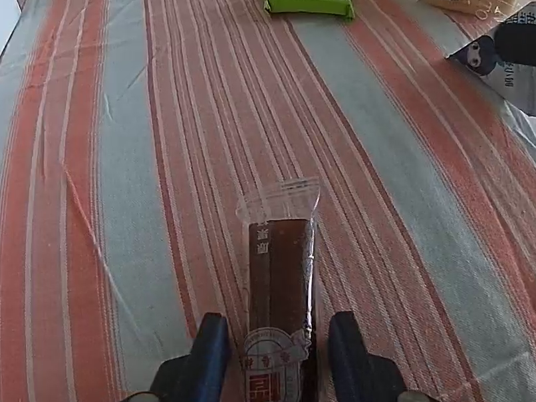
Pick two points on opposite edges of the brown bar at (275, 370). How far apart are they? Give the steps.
True size ≈ 2.0 cm
Edges: (244, 371), (317, 369)
Size in the image = √((317 - 244)² + (371 - 369)²) = 73 px
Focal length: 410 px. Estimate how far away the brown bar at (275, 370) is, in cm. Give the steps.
Depth = focal length × true size / size in the image = 410 × 2.0 / 73 = 11.2 cm
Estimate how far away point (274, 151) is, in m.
0.17
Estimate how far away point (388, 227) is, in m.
0.15
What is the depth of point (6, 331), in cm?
12.7
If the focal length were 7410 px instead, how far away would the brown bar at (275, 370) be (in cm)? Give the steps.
Depth = focal length × true size / size in the image = 7410 × 2.0 / 73 = 203.0 cm
